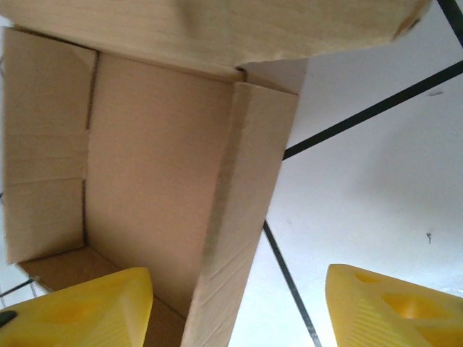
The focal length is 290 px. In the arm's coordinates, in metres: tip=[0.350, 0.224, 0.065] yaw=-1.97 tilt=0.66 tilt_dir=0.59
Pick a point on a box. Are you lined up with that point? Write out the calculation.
Box: pixel (145, 146)
Going straight down, the gripper lands at: (297, 235)
Gap right in the picture: about -0.100 m
Gap up in the picture: about 0.045 m
Picture right, in the arm's axes = (cos(yaw), sin(yaw)) = (cos(-1.97), sin(-1.97)) = (-0.389, -0.921)
Picture up, in the arm's axes = (-sin(yaw), cos(yaw)) = (0.921, -0.389)
Move = gap right * picture right + gap up * picture up = -0.100 * (-0.389, -0.921) + 0.045 * (0.921, -0.389) = (0.080, 0.075) m
Goal = tip + move = (0.350, 0.224) + (0.080, 0.075) = (0.430, 0.299) m
Distance to move = sqrt(0.080^2 + 0.075^2) = 0.110 m
Lined up (within 0.02 m)? 0.110 >= 0.02, so no
